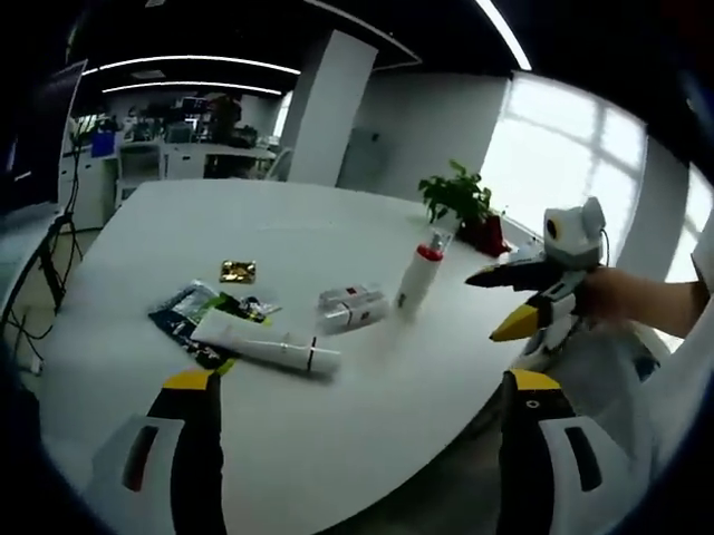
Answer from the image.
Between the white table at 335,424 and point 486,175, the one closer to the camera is the white table at 335,424.
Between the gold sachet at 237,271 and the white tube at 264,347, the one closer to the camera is the white tube.
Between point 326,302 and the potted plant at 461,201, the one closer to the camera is point 326,302.
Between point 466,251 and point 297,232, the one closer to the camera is point 297,232.
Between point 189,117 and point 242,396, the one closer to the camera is point 242,396.
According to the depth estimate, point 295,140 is 99.2 inches from the camera.
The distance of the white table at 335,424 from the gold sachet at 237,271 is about 12.1 inches.
